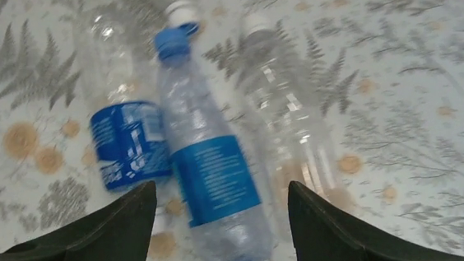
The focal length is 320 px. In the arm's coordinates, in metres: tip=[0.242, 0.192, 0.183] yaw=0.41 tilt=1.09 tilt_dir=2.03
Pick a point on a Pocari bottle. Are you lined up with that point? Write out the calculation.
Pocari bottle: pixel (229, 228)
Going straight down, the gripper lands at: (235, 201)
Error right in the picture ≈ -0.005 m
Error up in the picture ≈ -0.021 m
Picture right, in the arm's axes = (cos(yaw), sin(yaw)) = (cos(0.41), sin(0.41)) = (0.917, 0.399)
Picture up, in the arm's axes = (-sin(yaw), cos(yaw)) = (-0.399, 0.917)
Move = error right × picture right + error up × picture up = -0.005 × (0.917, 0.399) + (-0.021) × (-0.399, 0.917) = (0.004, -0.021) m
Goal = tip + move = (0.242, 0.192) + (0.004, -0.021) = (0.246, 0.171) m
Length of the move = √(0.004² + (-0.021)²) = 0.021 m
Lined up (within 0.02 m)? 0.021 ≥ 0.02, so no
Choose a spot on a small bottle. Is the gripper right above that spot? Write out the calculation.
Small bottle: pixel (294, 142)
Going straight down, the gripper lands at: (235, 201)
Error right in the picture ≈ 0.055 m
Error up in the picture ≈ 0.060 m
Picture right, in the arm's axes = (cos(yaw), sin(yaw)) = (cos(0.41), sin(0.41)) = (0.917, 0.399)
Picture up, in the arm's axes = (-sin(yaw), cos(yaw)) = (-0.399, 0.917)
Move = error right × picture right + error up × picture up = 0.055 × (0.917, 0.399) + 0.060 × (-0.399, 0.917) = (0.026, 0.077) m
Goal = tip + move = (0.242, 0.192) + (0.026, 0.077) = (0.268, 0.269) m
Length of the move = √(0.026² + 0.077²) = 0.081 m
Lined up (within 0.02 m)? 0.081 ≥ 0.02, so no
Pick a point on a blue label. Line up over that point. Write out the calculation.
Blue label: pixel (127, 129)
Going straight down, the gripper lands at: (235, 201)
Error right in the picture ≈ -0.088 m
Error up in the picture ≈ 0.058 m
Picture right, in the arm's axes = (cos(yaw), sin(yaw)) = (cos(0.41), sin(0.41)) = (0.917, 0.399)
Picture up, in the arm's axes = (-sin(yaw), cos(yaw)) = (-0.399, 0.917)
Move = error right × picture right + error up × picture up = -0.088 × (0.917, 0.399) + 0.058 × (-0.399, 0.917) = (-0.104, 0.018) m
Goal = tip + move = (0.242, 0.192) + (-0.104, 0.018) = (0.138, 0.210) m
Length of the move = √((-0.104)² + 0.018²) = 0.106 m
Already lined up (within 0.02 m)? 0.106 ≥ 0.02, so no
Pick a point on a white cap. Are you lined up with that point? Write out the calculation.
White cap: pixel (253, 22)
Going straight down, the gripper lands at: (235, 201)
Error right in the picture ≈ 0.017 m
Error up in the picture ≈ 0.167 m
Picture right, in the arm's axes = (cos(yaw), sin(yaw)) = (cos(0.41), sin(0.41)) = (0.917, 0.399)
Picture up, in the arm's axes = (-sin(yaw), cos(yaw)) = (-0.399, 0.917)
Move = error right × picture right + error up × picture up = 0.017 × (0.917, 0.399) + 0.167 × (-0.399, 0.917) = (-0.051, 0.160) m
Goal = tip + move = (0.242, 0.192) + (-0.051, 0.160) = (0.191, 0.352) m
Length of the move = √((-0.051)² + 0.160²) = 0.168 m
Lined up (within 0.02 m)? 0.168 ≥ 0.02, so no
